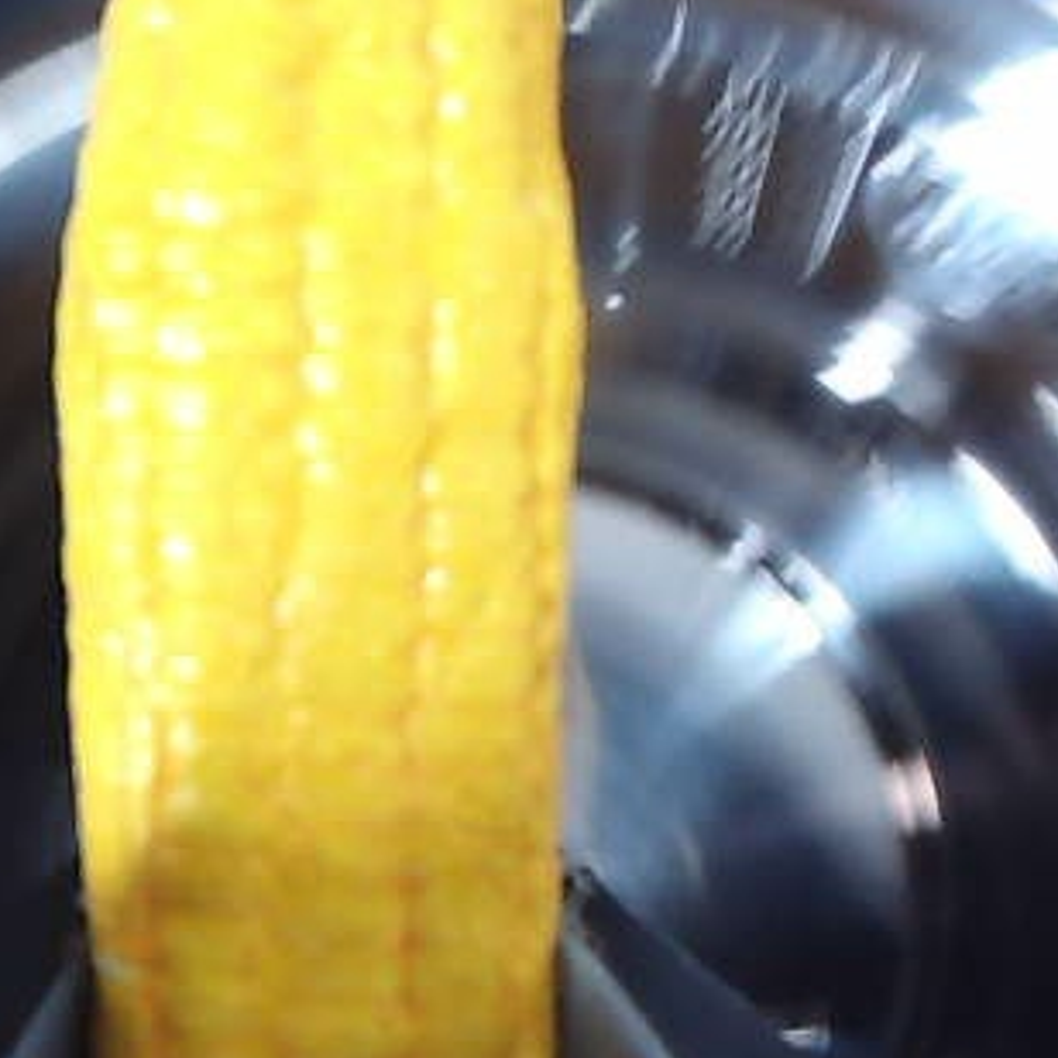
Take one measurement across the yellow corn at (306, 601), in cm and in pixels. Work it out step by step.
Real span: about 3.6 cm
Edge pixels: (70, 601), (561, 601)
Span in the image = 561 - 70 = 491 px
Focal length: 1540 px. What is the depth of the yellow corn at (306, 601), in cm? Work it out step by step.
Depth = focal length * real span / span in the image = 1540 * 3.6 / 491 = 11.3 cm
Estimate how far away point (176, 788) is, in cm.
10.9
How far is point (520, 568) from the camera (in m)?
0.110
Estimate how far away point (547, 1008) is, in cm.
11.8
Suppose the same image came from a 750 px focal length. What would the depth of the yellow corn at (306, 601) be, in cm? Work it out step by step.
Depth = focal length * real span / span in the image = 750 * 3.6 / 491 = 5.5 cm
